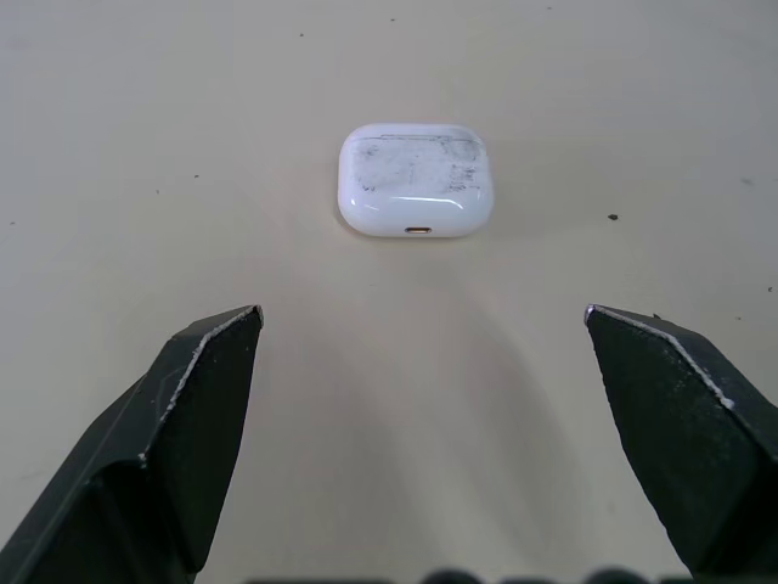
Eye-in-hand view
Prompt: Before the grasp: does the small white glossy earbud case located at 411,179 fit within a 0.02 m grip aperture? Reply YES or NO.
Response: NO

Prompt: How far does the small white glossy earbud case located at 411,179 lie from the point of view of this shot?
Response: Seen from the camera, the small white glossy earbud case located at 411,179 lies at a depth of 0.147 m.

